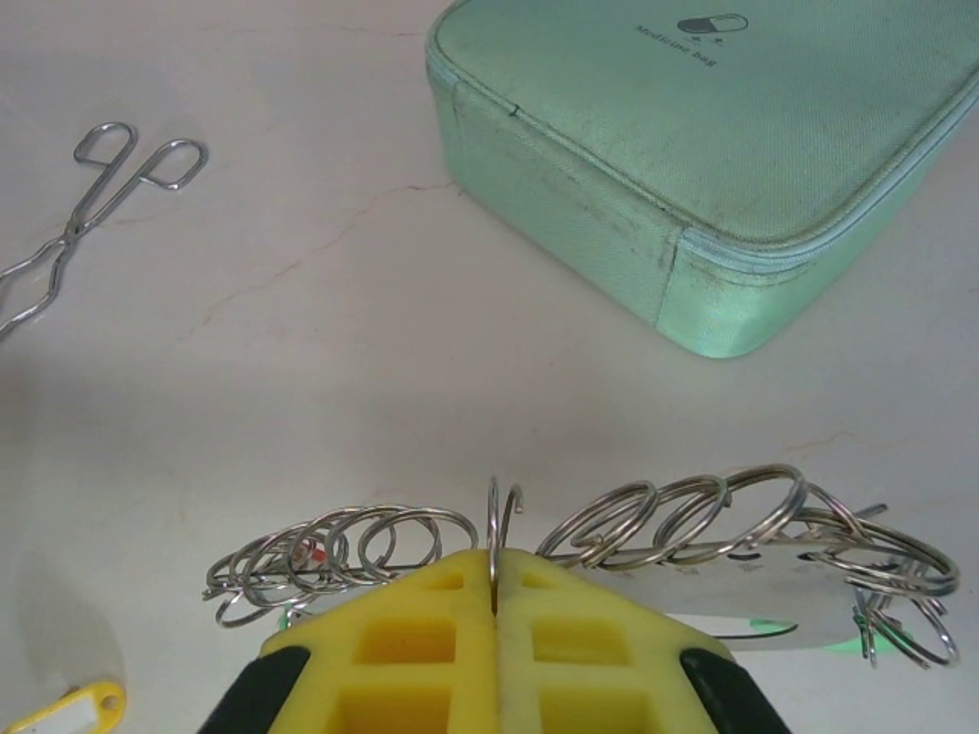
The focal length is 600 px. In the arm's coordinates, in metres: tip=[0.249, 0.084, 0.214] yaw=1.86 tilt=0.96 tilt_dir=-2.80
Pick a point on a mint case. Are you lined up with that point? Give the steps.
Mint case: pixel (709, 153)
Going straight down, the gripper lands at: (527, 652)
Error right in the image: about 0.093 m
Error up in the image: about 0.207 m
Image right, in the arm's axes = (cos(yaw), sin(yaw)) = (cos(1.86), sin(1.86)) = (-0.285, 0.958)
Image up, in the arm's axes = (-sin(yaw), cos(yaw)) = (-0.958, -0.285)
Move = error right * image right + error up * image up = 0.093 * (-0.285, 0.958) + 0.207 * (-0.958, -0.285) = (-0.225, 0.030) m
Goal = tip + move = (0.249, 0.084) + (-0.225, 0.030) = (0.024, 0.114) m
Length of the move = sqrt((-0.225)^2 + 0.030^2) = 0.227 m
Lined up (within 0.02 m)? 0.227 >= 0.02, so no
